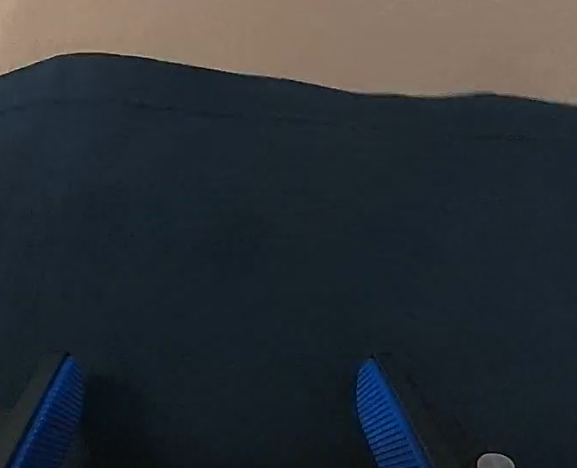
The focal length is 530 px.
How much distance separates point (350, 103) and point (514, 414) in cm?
9.6

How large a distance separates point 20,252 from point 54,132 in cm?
4.0

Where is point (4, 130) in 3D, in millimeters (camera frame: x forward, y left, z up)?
(155, 89, 33)

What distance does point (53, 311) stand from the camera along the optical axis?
0.132m

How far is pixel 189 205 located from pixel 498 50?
122 mm

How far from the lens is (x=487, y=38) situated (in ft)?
0.591

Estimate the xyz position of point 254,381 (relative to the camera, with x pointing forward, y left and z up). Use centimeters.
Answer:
(12.4, 0.8, -3.4)

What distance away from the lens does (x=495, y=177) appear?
0.477 ft

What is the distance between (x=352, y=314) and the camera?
0.130 m

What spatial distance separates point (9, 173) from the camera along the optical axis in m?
0.148

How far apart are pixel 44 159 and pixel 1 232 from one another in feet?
0.083

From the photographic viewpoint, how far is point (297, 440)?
119 millimetres

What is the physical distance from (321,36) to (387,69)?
0.026 metres

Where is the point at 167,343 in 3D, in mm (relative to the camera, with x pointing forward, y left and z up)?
(128, 29, -26)

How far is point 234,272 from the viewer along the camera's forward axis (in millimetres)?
135

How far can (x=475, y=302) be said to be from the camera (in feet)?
0.426

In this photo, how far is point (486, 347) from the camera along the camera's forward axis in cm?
12.5

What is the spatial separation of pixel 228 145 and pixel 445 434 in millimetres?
97
